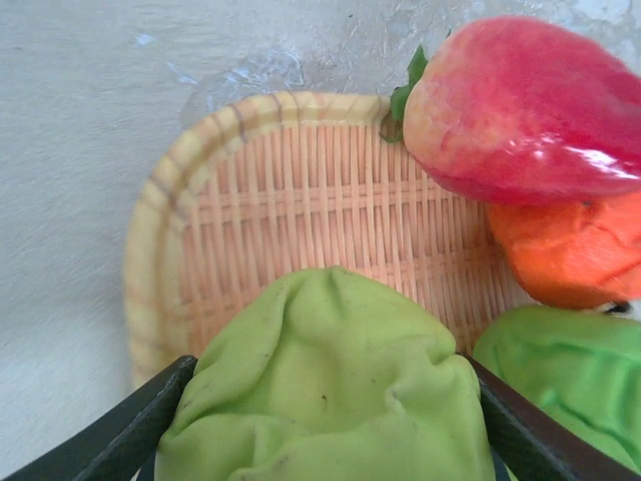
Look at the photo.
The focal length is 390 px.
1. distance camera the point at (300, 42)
About 16.3 centimeters
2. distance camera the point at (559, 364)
About 11.7 centimeters
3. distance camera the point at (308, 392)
About 7.9 centimeters
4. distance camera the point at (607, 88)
About 10.4 centimeters
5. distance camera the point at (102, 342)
About 12.3 centimeters
